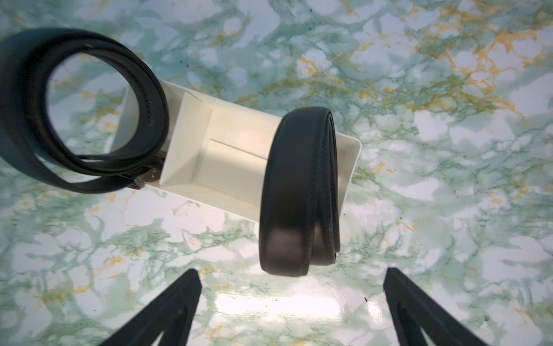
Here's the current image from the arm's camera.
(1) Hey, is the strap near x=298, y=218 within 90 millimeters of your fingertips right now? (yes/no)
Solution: Yes.
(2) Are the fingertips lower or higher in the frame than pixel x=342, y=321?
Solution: Higher.
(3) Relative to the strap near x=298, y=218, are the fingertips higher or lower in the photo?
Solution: Lower.
